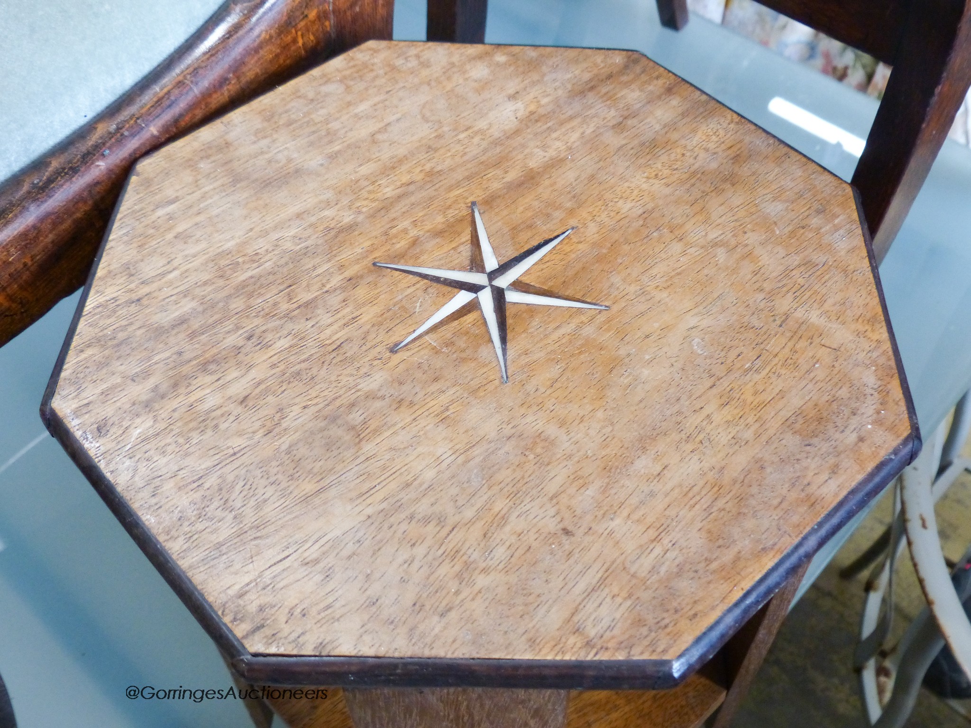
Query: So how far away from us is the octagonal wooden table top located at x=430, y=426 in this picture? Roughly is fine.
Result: 59 centimetres
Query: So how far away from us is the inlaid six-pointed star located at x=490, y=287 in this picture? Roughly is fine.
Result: 64 centimetres
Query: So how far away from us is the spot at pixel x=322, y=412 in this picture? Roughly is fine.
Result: 59 centimetres
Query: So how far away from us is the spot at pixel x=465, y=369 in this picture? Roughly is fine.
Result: 61 centimetres
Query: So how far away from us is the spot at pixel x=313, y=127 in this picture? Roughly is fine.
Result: 72 centimetres
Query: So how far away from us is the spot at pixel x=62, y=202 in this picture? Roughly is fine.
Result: 69 centimetres
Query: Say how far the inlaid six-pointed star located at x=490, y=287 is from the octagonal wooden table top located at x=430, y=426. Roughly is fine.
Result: 9 centimetres
